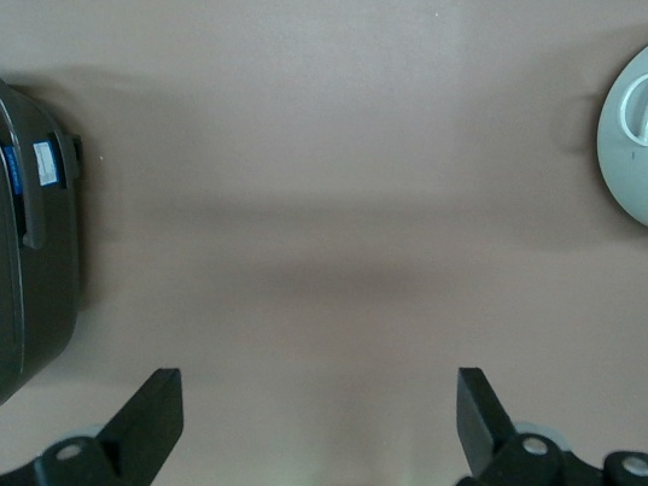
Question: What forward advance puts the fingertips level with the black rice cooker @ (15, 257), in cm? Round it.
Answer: roughly 29 centimetres

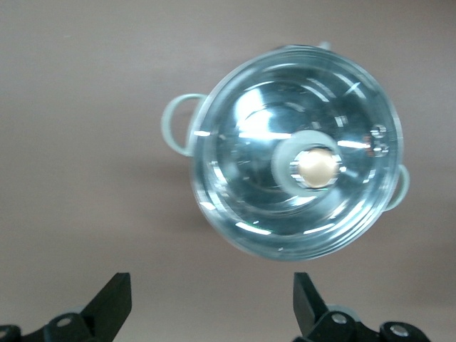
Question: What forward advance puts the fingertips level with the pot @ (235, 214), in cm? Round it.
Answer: roughly 19 centimetres

